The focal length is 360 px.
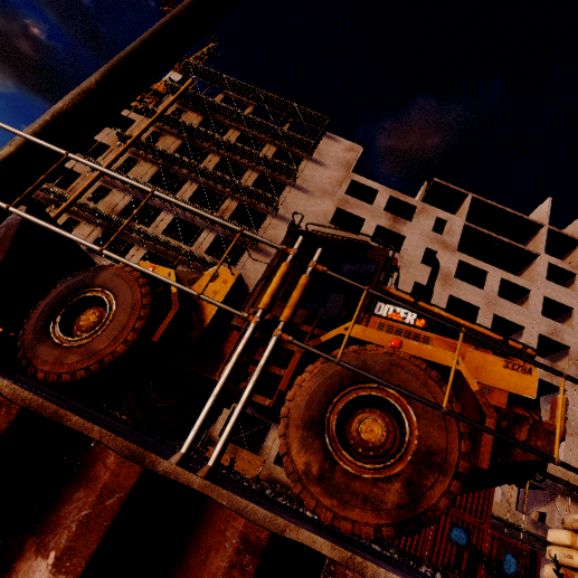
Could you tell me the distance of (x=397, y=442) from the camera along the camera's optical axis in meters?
3.53

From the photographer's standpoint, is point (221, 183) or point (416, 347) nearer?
point (416, 347)

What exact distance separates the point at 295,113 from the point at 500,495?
3782cm

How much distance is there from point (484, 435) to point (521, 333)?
32.7 metres

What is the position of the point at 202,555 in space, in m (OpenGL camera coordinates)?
(-0.30, -0.93, -1.19)

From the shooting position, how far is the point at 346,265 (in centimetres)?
677

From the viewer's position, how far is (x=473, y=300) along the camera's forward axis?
1187 inches

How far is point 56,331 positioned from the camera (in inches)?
195

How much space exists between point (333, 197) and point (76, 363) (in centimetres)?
3179

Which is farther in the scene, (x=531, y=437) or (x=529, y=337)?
(x=529, y=337)

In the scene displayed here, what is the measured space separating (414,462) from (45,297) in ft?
17.6

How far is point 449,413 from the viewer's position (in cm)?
182

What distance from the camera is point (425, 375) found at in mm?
3703

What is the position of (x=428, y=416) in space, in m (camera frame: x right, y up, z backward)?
(1.39, -1.27, -3.43)

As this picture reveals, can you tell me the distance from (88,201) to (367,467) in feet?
112

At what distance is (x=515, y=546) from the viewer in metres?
14.7

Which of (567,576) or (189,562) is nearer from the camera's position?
(189,562)

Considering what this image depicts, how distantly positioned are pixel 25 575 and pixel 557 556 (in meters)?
5.39

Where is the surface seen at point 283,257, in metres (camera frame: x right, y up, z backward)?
(-0.09, 0.53, -6.26)

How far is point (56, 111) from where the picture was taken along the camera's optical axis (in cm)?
304

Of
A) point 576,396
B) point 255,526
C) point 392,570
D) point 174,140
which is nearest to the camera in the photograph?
point 255,526

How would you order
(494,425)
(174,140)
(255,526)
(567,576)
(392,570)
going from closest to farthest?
(255,526)
(392,570)
(494,425)
(567,576)
(174,140)

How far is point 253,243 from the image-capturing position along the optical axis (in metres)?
30.7
